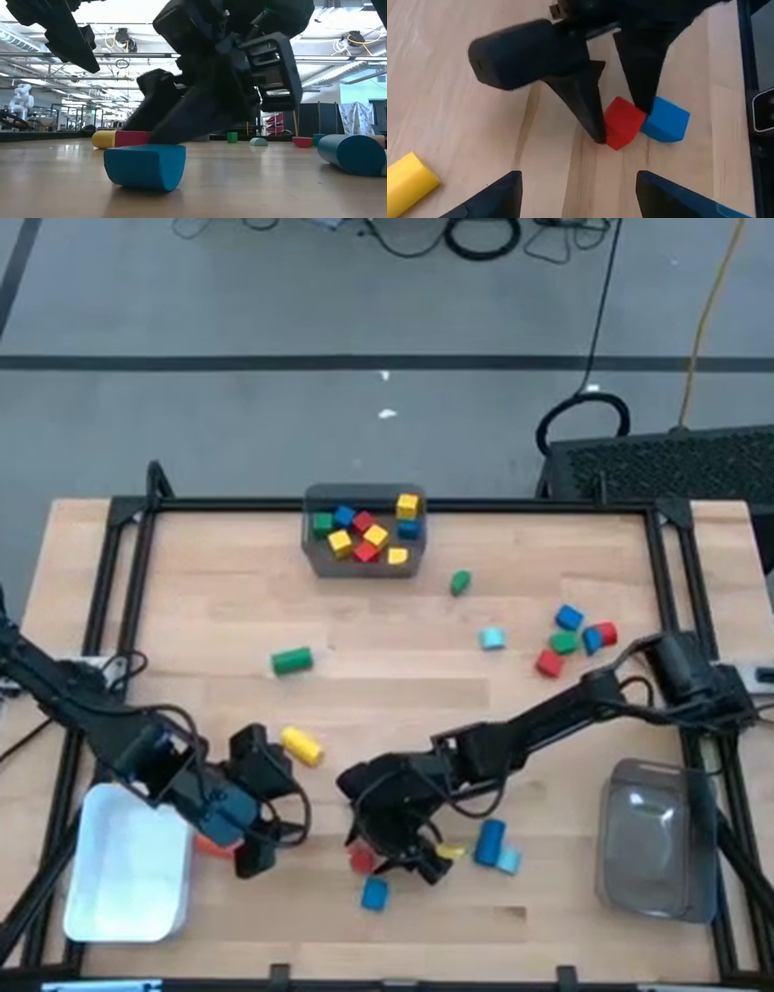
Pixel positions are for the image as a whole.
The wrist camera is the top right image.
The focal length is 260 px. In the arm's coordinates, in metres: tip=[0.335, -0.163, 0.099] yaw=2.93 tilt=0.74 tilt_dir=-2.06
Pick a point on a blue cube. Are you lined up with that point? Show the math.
Blue cube: at (666, 120)
Where the gripper would land if lowered straight down: (535, 208)
Offset right in the image ≈ 0.112 m
Offset up in the image ≈ 0.075 m
Image right, in the arm's axes = (cos(yaw), sin(yaw)) = (cos(2.93), sin(2.93)) = (-0.978, 0.210)
Image up, in the arm's axes = (-sin(yaw), cos(yaw)) = (-0.210, -0.978)
Move = offset right * image right + offset up * image up = 0.112 * (-0.978, 0.210) + 0.075 * (-0.210, -0.978) = (-0.125, -0.050) m
New position = tip + move = (0.335, -0.163) + (-0.125, -0.050) = (0.210, -0.213) m
Distance to move = sqrt((-0.125)^2 + (-0.050)^2) = 0.135 m
Lined up (within 0.02 m)? 0.135 >= 0.02, so no
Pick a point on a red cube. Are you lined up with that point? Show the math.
Red cube: at (623, 121)
Where the gripper would land if lowered straight down: (535, 208)
Offset right in the image ≈ 0.064 m
Offset up in the image ≈ 0.067 m
Image right, in the arm's axes = (cos(yaw), sin(yaw)) = (cos(2.93), sin(2.93)) = (-0.978, 0.210)
Image up, in the arm's axes = (-sin(yaw), cos(yaw)) = (-0.210, -0.978)
Move = offset right * image right + offset up * image up = 0.064 * (-0.978, 0.210) + 0.067 * (-0.210, -0.978) = (-0.077, -0.052) m
New position = tip + move = (0.335, -0.163) + (-0.077, -0.052) = (0.258, -0.215) m
Distance to move = sqrt((-0.077)^2 + (-0.052)^2) = 0.093 m
Lined up (within 0.02 m)? 0.093 >= 0.02, so no
